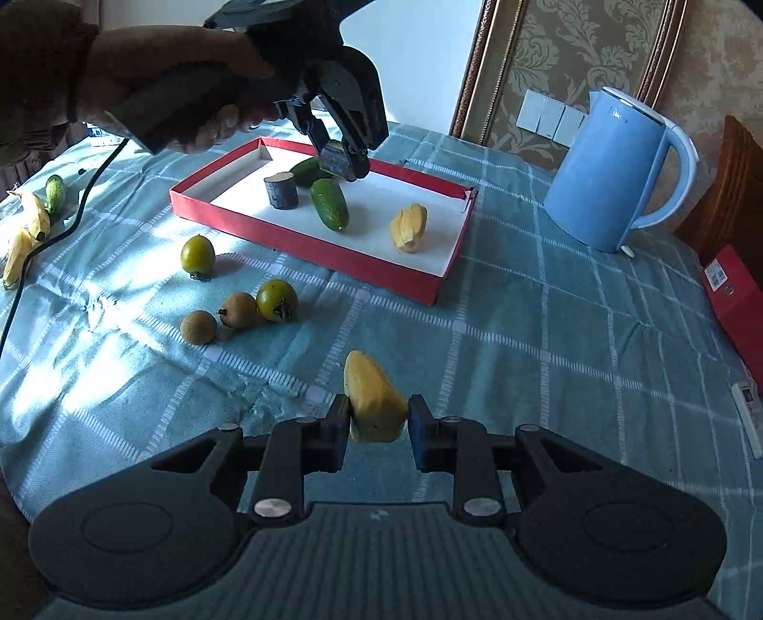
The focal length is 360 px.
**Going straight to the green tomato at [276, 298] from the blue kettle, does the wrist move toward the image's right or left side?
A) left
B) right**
A) left

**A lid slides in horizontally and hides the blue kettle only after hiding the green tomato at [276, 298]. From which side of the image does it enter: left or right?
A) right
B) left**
B) left

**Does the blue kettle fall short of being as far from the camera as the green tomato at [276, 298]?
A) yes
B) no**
B) no

